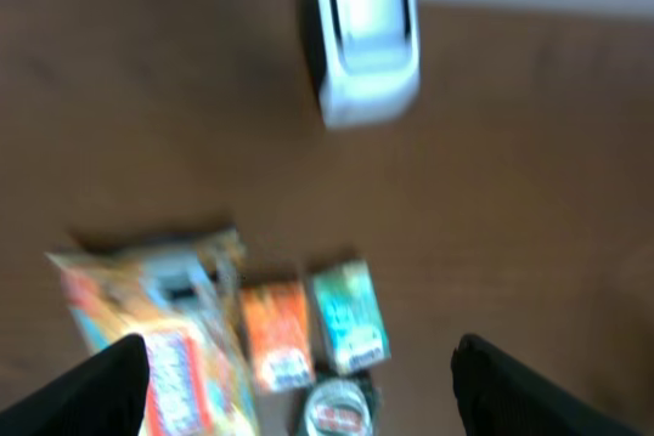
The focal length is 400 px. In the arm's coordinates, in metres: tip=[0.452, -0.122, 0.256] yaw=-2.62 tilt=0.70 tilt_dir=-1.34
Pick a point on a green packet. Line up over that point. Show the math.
Green packet: at (355, 332)
Going straight down, the gripper lands at: (225, 319)
Gap right in the image ≈ 0.107 m
Gap up in the image ≈ -0.011 m
Image right, in the arm's axes = (cos(yaw), sin(yaw)) = (cos(-2.62), sin(-2.62)) = (-0.867, -0.498)
Image up, in the arm's axes = (-sin(yaw), cos(yaw)) = (0.498, -0.867)
Move = gap right × image right + gap up × image up = 0.107 × (-0.867, -0.498) + (-0.011) × (0.498, -0.867) = (-0.098, -0.044) m
Goal = tip + move = (0.452, -0.122) + (-0.098, -0.044) = (0.354, -0.166) m
Length of the move = √((-0.098)² + (-0.044)²) = 0.107 m
Lined up already (within 0.02 m)? 0.107 ≥ 0.02, so no
